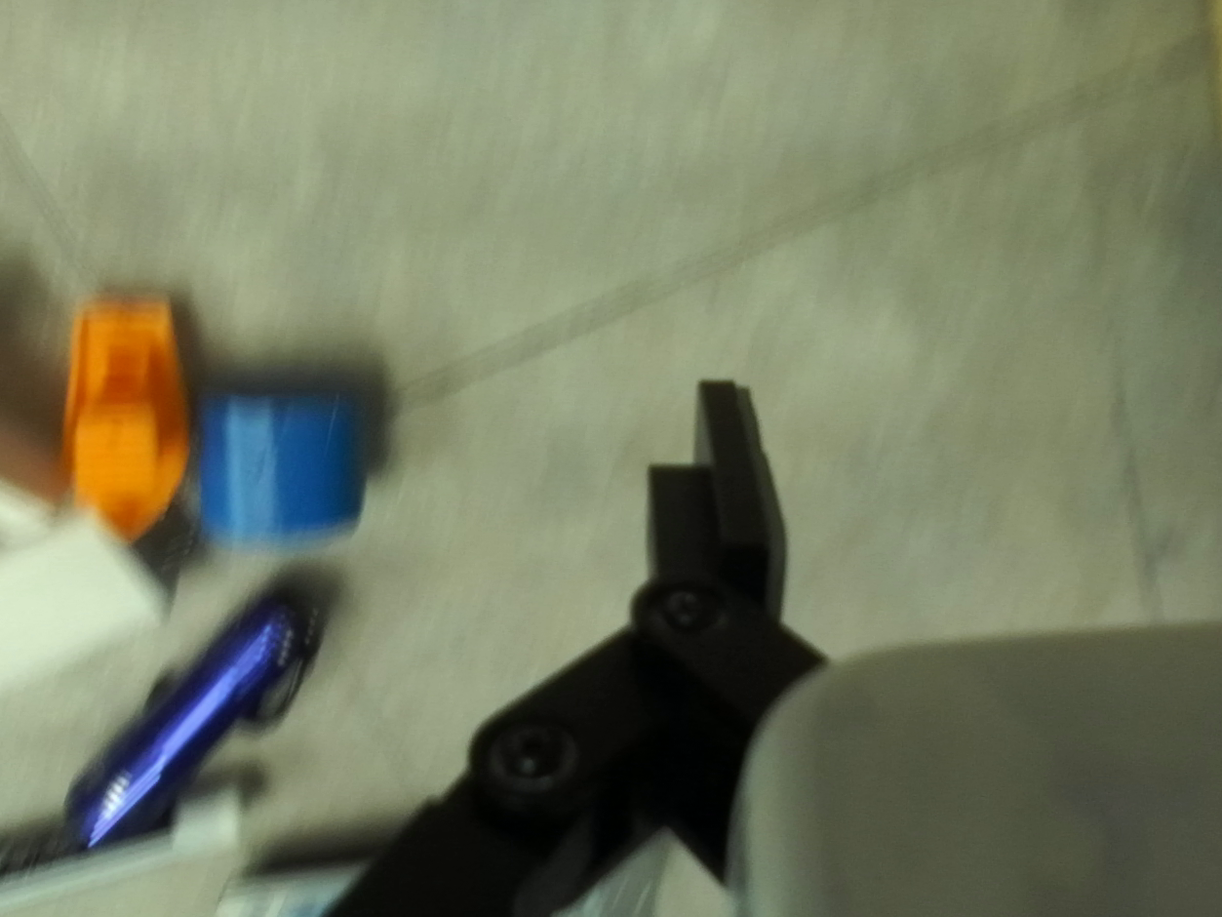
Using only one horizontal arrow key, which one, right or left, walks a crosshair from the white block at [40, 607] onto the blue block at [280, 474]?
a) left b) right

b) right

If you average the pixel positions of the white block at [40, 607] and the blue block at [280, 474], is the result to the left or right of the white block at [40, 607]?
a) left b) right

b) right

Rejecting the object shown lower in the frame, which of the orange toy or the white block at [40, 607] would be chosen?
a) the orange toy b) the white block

a) the orange toy

